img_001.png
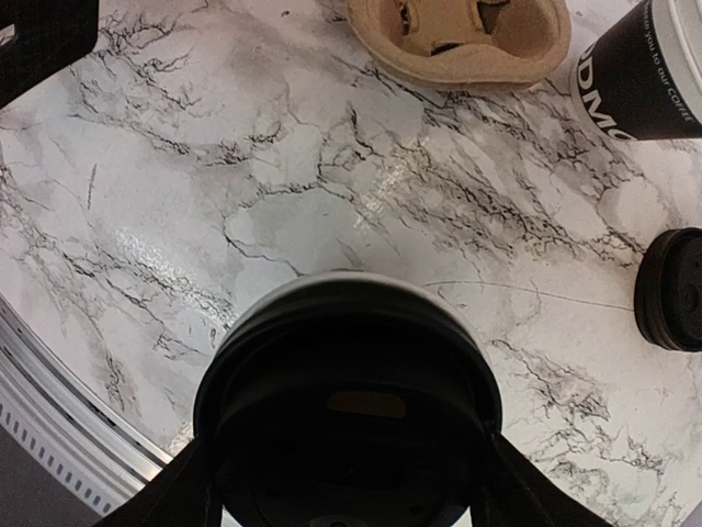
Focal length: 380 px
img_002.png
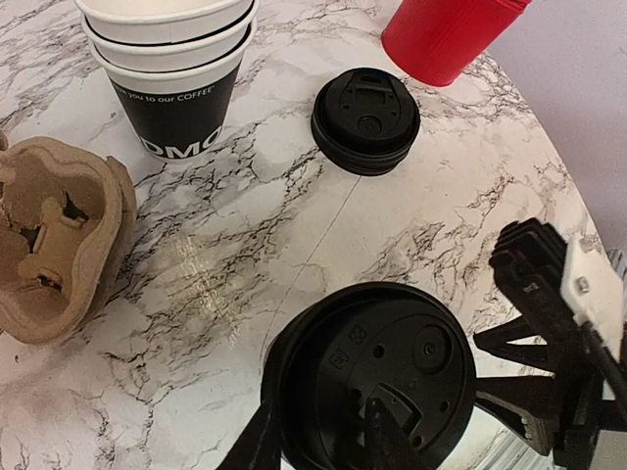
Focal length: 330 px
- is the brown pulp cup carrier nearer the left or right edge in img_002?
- Left.
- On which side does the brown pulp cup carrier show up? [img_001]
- Right.
